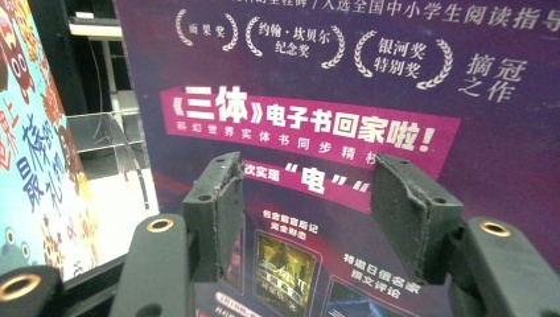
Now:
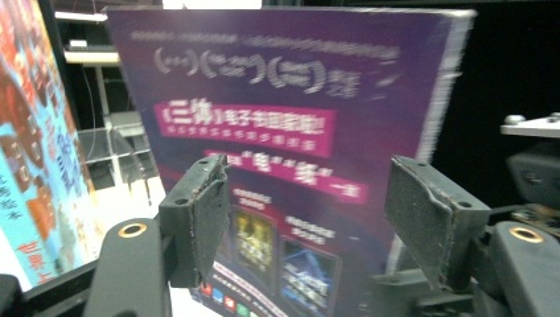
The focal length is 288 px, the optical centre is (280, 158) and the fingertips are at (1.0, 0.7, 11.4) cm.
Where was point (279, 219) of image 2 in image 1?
[328, 255]
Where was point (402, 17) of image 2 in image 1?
out of view
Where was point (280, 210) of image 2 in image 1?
[333, 244]
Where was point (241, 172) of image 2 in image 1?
[279, 190]
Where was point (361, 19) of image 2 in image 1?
out of view
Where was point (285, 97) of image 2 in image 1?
[373, 92]
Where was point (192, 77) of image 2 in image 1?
[226, 54]
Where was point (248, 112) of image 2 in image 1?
[305, 111]
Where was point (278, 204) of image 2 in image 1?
[330, 236]
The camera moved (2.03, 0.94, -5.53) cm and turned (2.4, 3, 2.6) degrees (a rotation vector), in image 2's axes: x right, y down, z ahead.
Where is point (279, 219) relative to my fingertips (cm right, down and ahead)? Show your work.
Same point in image 1: (328, 255)
Lens distortion: small
Corrected for the turn = (328, 255) rotated by (-2.4, -3, -2.6) degrees = (318, 266)
Parallax in y = 266 - 219 = 47 px
Pixels from centre = 266 - 158 = 108 px
Depth = (focal length * move down - pixels from centre * move ahead) / parallax = (288 * 0.94 - 108 * (-5.53)) / 47 = (270.72 - (-597.24)) / 47 = 867.96 / 47 = 18.5 cm
Right of the camera = (x - centre x) * depth / focal length = (279 - 280) * 18.5 / 288 = -0.1 cm
Down from the camera = (y - centre y) * depth / focal length = (219 - 158) * 18.5 / 288 = 3.9 cm
From the fingertips = (right, down, depth) - fingertips = (-0.1, 3.9, 18.5) - (1.0, 0.7, 11.4) = (-1.1, 3.2, 7.1) cm
Between the fingers? no
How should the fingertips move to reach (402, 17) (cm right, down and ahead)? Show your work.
Same point in image 1: out of view, so can't triangulate
Depth: about 10.8 cm
Right of the camera = (x - centre x) * depth / focal length = (402 - 280) * 10.8 / 288 = 4.6 cm
Down from the camera = (y - centre y) * depth / focal length = (17 - 158) * 10.8 / 288 = -5.3 cm
From the fingertips = (right, down, depth) - fingertips = (4.6, -5.3, 10.8) - (1.0, 0.7, 11.4) = (3.6, -6.0, -0.6) cm
Between the fingers? no
